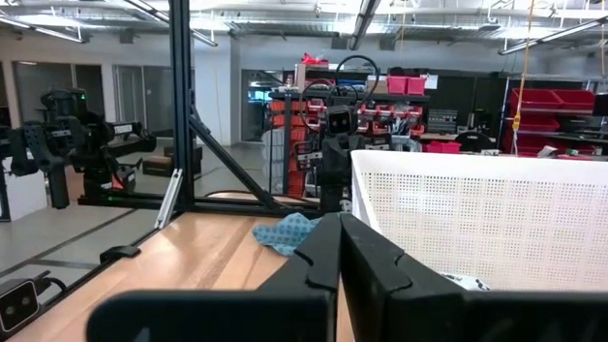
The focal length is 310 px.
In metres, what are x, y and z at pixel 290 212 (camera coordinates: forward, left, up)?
(0.776, 0.032, -0.103)

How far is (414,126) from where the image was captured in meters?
2.262

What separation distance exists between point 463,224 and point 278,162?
2.380 m

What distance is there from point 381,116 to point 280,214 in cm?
164.2

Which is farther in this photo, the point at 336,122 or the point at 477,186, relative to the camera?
the point at 336,122

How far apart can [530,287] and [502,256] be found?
0.174 feet

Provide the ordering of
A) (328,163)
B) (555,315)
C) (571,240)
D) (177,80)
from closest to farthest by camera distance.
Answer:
(555,315)
(571,240)
(328,163)
(177,80)

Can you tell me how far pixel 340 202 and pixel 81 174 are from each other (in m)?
0.682

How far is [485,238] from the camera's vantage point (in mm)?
362

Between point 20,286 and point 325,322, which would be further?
point 20,286

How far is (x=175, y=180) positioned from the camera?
747 millimetres

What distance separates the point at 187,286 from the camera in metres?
0.475

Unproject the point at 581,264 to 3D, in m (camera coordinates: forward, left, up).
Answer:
(0.359, -0.326, -0.110)

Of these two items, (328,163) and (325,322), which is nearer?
(325,322)

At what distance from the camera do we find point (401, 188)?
36.7cm

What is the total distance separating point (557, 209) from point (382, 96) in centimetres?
189.9

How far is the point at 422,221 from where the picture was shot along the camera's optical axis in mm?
368

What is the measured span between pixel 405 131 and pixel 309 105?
2.455 ft

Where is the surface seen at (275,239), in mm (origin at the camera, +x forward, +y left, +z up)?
(612, 56, -135)

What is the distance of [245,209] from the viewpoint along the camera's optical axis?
78.9 cm

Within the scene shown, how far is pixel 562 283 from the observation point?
36.3 centimetres

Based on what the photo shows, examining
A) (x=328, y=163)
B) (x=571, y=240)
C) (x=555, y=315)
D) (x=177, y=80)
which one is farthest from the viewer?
(x=177, y=80)

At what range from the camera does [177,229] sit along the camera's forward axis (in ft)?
2.261
